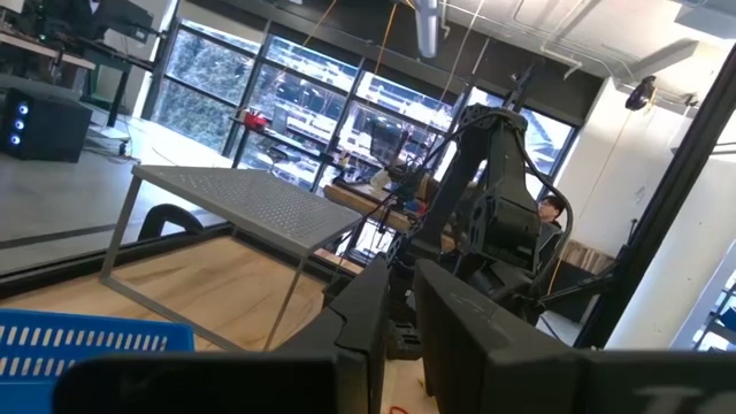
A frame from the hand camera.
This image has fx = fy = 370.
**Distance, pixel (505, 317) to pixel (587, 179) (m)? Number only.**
4.323

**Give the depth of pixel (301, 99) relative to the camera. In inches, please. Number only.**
168.0

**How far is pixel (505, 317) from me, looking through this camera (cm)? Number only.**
6.9

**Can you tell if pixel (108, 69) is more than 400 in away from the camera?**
no

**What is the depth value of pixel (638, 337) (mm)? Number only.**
3638

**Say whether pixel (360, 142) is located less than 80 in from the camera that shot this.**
no

